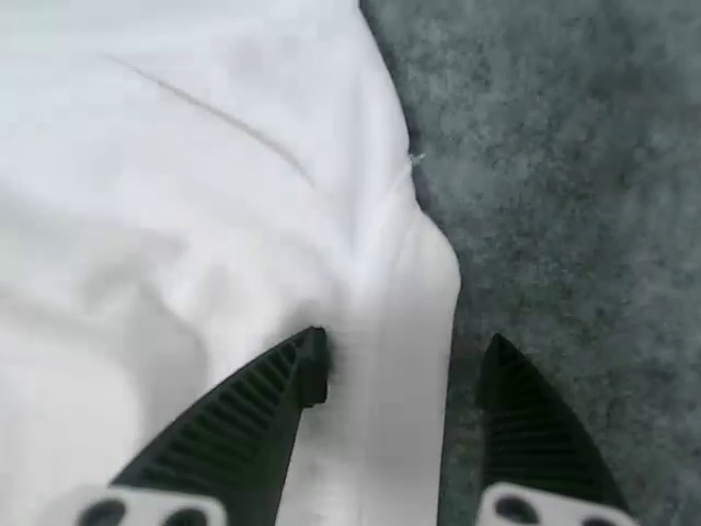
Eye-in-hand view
Between the point at (148,473) and the point at (234,286), which is at greater depth? Answer: The point at (234,286).
At what distance from the camera does the point at (248,285) appear? Answer: 12.0 centimeters.
Estimate how far from the lens the point at (58,84) is. Answer: 12.3 centimeters.
